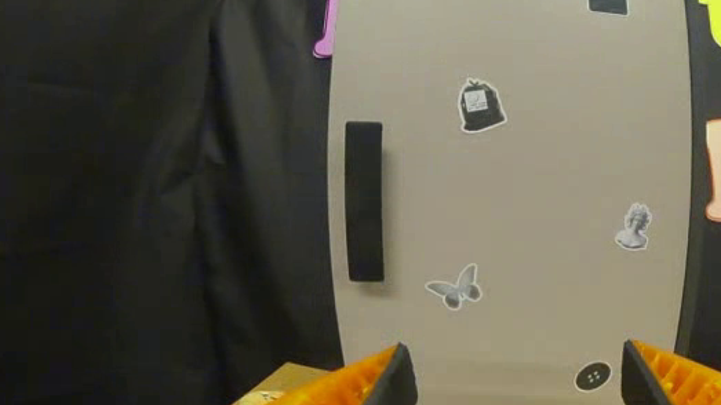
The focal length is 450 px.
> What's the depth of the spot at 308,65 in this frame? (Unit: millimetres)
The depth is 1212 mm.
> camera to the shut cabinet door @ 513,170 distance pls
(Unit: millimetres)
341 mm or so.
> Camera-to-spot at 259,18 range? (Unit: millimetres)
Estimated at 1264 mm.
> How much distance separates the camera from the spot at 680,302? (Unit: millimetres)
About 341 mm from the camera.
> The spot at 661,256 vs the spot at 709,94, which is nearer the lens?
The spot at 661,256 is closer to the camera.
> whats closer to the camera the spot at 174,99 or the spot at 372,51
The spot at 372,51 is closest.
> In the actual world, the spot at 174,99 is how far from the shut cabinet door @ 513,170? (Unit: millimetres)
Just about 1096 mm.
